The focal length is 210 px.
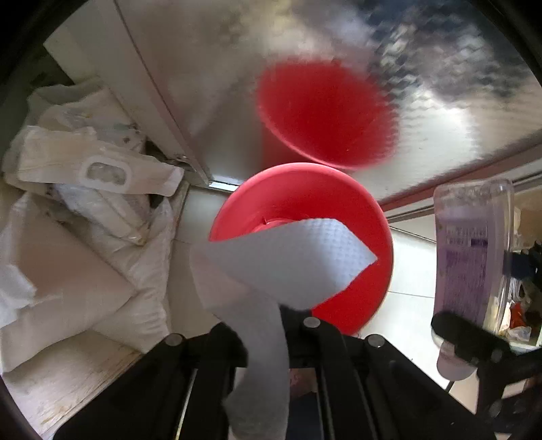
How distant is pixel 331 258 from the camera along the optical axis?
0.105 m

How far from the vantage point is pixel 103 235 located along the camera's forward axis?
0.251 meters

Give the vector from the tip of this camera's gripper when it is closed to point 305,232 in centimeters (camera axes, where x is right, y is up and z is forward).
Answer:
(1.6, 3.2, -2.8)

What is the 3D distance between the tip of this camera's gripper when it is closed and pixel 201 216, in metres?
0.319

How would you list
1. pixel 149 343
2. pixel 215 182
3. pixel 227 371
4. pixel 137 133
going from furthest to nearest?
pixel 215 182 > pixel 149 343 > pixel 137 133 > pixel 227 371

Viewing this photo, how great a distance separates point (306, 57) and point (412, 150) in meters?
0.129

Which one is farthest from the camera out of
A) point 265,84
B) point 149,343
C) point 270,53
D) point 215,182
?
point 215,182

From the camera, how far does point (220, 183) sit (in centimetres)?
38.7

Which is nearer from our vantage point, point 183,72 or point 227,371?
point 227,371

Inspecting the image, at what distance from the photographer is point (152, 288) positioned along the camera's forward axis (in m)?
0.293

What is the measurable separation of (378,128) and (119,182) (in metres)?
0.295

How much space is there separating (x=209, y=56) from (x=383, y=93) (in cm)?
11.6

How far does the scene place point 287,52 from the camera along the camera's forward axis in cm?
8.9

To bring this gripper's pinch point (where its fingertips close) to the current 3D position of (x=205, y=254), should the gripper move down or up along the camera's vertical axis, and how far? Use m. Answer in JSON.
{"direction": "up", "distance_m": 0.021}

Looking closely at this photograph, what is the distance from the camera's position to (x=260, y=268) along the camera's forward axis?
101 mm

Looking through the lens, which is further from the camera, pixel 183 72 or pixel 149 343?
pixel 149 343

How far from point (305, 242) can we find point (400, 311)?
49.9cm

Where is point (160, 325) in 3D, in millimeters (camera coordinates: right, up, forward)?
(-197, -171, 293)

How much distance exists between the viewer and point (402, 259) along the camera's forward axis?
0.444 meters

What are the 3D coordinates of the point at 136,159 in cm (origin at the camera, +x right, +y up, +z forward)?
(-17.8, 8.7, 21.5)

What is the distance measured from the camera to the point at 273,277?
10.3 cm

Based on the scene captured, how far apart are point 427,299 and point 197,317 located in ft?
1.970

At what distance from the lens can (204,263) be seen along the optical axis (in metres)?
0.098

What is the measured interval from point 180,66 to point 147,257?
29.1cm

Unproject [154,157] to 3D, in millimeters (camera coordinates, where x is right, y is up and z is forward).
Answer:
(-165, 97, 241)

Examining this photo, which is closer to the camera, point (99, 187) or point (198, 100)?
point (198, 100)

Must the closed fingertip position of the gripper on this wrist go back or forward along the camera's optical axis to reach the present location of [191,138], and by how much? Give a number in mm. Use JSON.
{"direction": "forward", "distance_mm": 84}
